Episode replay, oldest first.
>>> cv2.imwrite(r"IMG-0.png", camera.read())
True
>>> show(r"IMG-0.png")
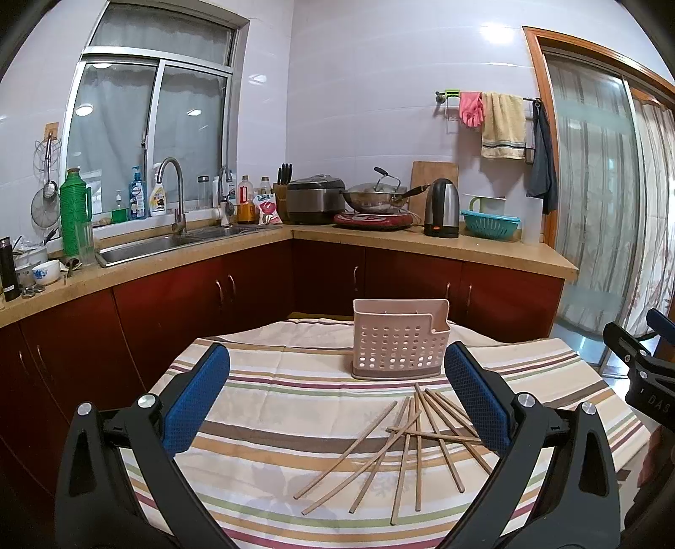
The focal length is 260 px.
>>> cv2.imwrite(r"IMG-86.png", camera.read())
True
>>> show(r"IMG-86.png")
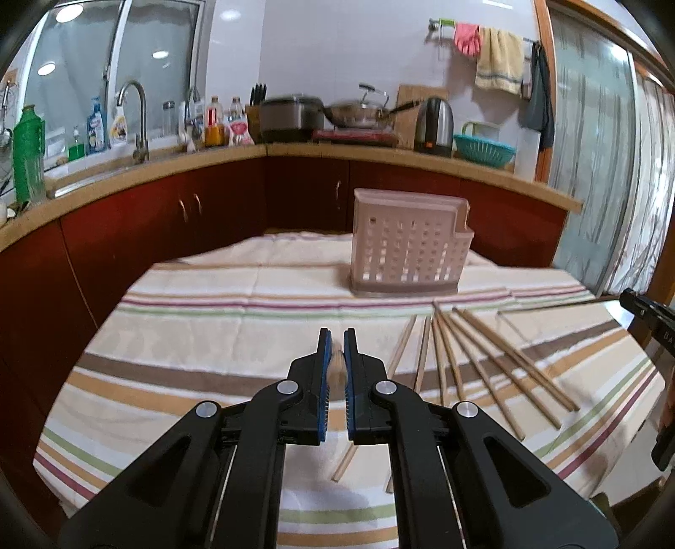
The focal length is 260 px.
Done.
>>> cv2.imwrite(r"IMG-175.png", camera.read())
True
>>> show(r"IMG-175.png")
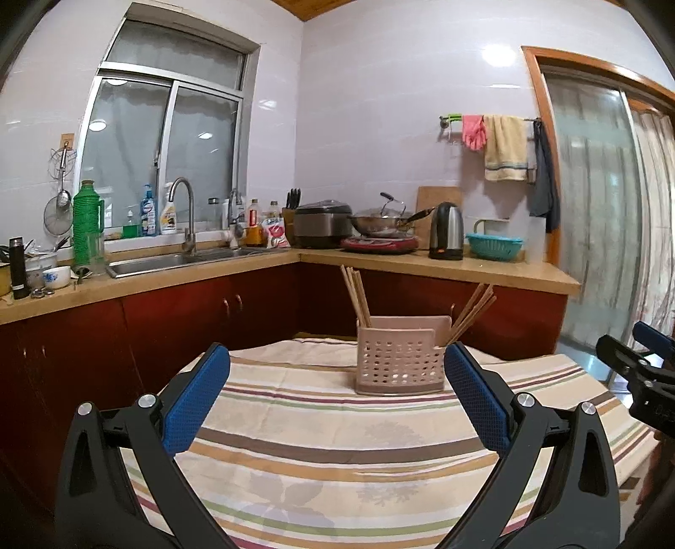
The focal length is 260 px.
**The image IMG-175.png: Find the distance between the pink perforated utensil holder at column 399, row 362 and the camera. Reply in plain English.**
The pink perforated utensil holder at column 399, row 362 sits 44.3 cm from the camera.

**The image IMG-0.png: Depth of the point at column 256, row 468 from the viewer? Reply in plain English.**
The distance between the camera and the point at column 256, row 468 comes out to 26.9 cm.

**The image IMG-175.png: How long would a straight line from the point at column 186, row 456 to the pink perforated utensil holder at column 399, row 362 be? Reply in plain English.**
A string stretched from the point at column 186, row 456 to the pink perforated utensil holder at column 399, row 362 would measure 39.7 cm.

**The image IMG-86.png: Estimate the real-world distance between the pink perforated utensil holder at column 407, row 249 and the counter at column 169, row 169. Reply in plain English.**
A straight line from the pink perforated utensil holder at column 407, row 249 to the counter at column 169, row 169 would be 64.1 cm long.

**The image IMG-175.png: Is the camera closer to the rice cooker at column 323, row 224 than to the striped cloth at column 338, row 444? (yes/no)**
No.

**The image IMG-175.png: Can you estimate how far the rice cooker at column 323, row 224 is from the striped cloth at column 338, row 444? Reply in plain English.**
distance from the striped cloth at column 338, row 444 to the rice cooker at column 323, row 224 is roughly 103.5 cm

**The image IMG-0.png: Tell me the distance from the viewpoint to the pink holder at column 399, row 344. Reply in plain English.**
The depth of the pink holder at column 399, row 344 is 44.2 cm.

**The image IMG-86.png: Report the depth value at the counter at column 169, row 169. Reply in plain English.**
The depth of the counter at column 169, row 169 is 55.7 cm.

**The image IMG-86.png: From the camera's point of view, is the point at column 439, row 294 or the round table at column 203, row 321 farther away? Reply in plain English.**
Depth comparison of the round table at column 203, row 321 and the point at column 439, row 294: the farther is the point at column 439, row 294.

